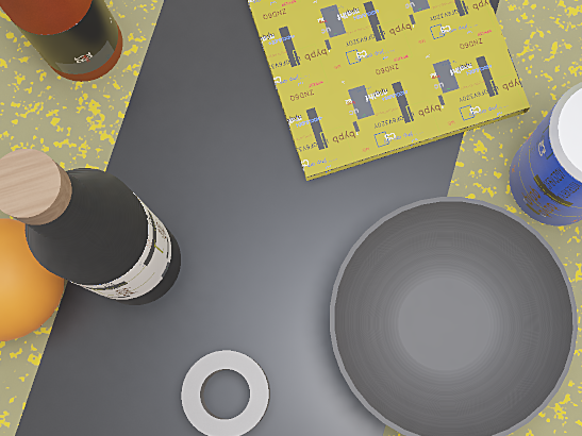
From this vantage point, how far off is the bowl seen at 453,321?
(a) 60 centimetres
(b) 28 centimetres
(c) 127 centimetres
(a) 60 centimetres
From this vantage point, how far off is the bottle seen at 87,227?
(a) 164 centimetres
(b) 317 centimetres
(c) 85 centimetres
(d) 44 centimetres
(d) 44 centimetres
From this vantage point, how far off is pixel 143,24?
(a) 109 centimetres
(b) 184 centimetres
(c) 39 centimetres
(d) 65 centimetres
(d) 65 centimetres
